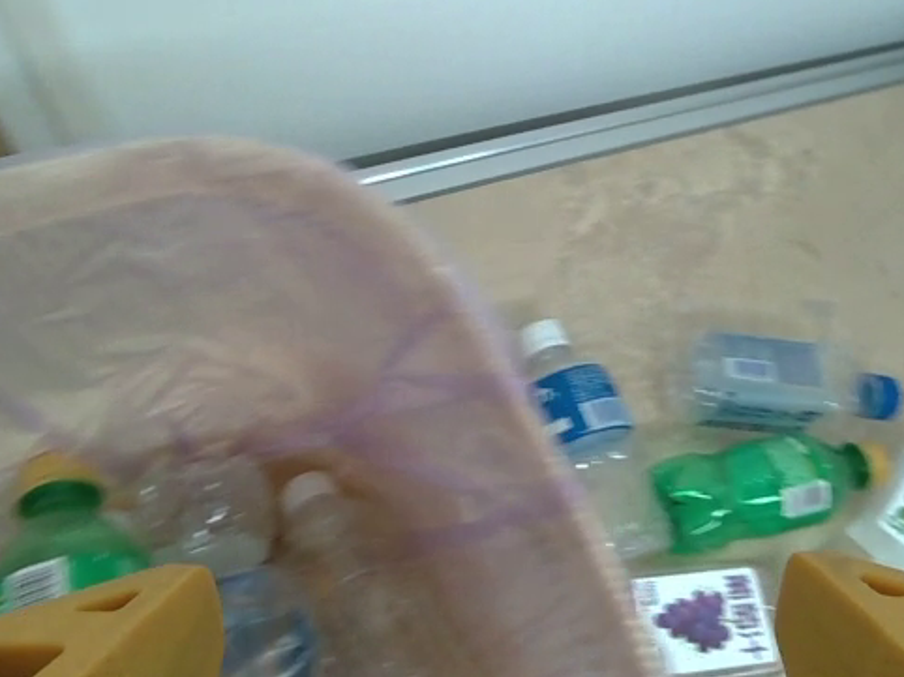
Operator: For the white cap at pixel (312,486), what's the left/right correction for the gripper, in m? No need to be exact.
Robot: The off-center distance of the white cap at pixel (312,486) from the gripper centerline is 0.09 m to the left.
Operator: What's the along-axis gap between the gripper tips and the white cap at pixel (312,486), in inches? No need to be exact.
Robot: The axial distance from the jaws to the white cap at pixel (312,486) is 9 in.
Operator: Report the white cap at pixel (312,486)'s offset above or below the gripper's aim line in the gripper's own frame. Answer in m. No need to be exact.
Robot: The gripper's vertical error to the white cap at pixel (312,486), expressed in its own frame, is 0.17 m down.
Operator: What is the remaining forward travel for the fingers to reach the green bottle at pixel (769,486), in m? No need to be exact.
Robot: Only counting the approach direction, the green bottle at pixel (769,486) is forward of the fingertip plane by 0.29 m.
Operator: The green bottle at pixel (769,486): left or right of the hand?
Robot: In the photo, the green bottle at pixel (769,486) is found to the right of the gripper.
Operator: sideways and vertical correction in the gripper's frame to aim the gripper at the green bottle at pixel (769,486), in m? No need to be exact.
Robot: The alignment correction needed for the green bottle at pixel (769,486) in the gripper's frame is 0.17 m to the right and 0.21 m down.
